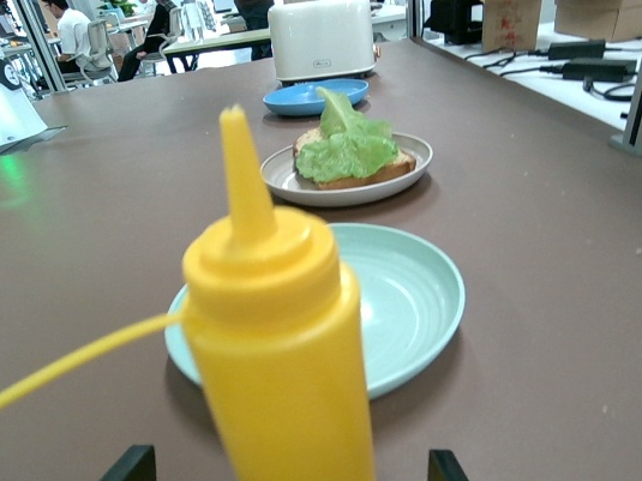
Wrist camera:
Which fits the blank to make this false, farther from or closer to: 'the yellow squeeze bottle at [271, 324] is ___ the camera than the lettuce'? Farther from
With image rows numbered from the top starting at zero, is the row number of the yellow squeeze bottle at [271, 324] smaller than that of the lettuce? No
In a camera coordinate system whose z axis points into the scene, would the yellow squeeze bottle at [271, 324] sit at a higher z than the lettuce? No
